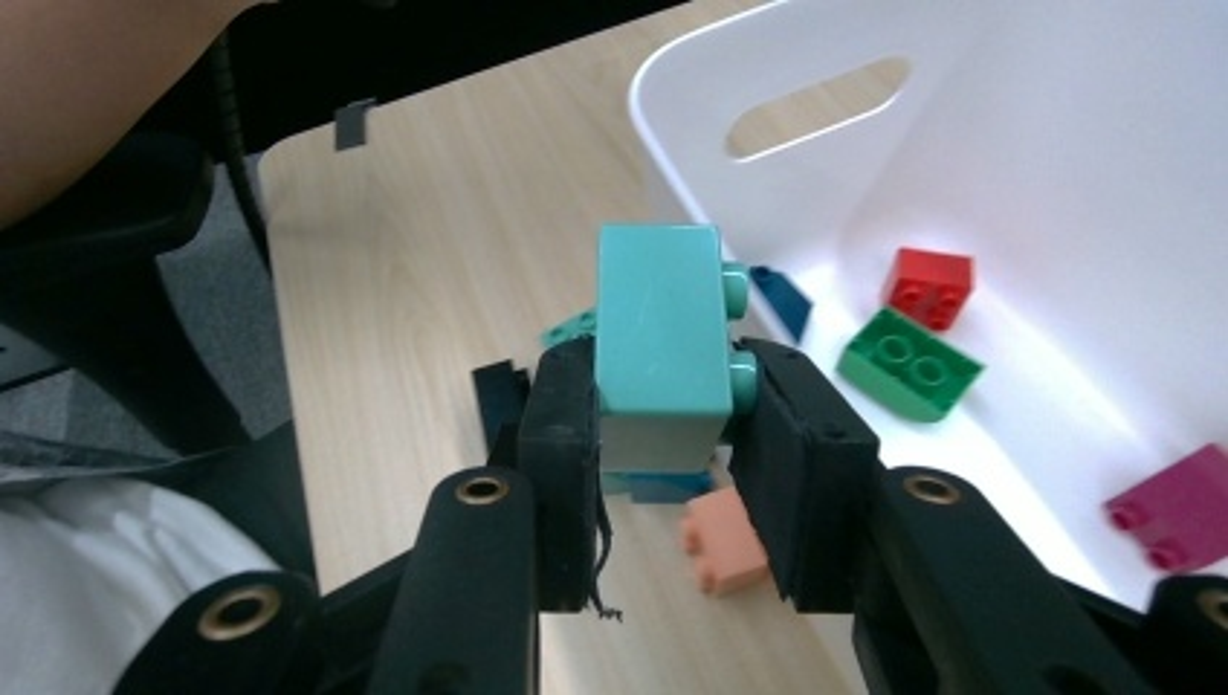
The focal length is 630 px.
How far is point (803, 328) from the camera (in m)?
0.292
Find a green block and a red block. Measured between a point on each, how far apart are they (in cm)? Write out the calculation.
Green block: pixel (910, 360), depth ~ 26.9 cm
Red block: pixel (931, 288), depth ~ 27.5 cm
Offset in the image plane ~ 3.4 cm
Depth offset = 27.5 - 26.9 = 0.6 cm
Total distance = sqrt(offset in the image plane**2 + depth offset**2) = sqrt(3.4**2 + 0.6**2) = 3.5 cm
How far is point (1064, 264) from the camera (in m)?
0.269
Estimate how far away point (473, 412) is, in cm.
30.6
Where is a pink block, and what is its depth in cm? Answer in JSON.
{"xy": [1180, 508], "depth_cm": 22.3}
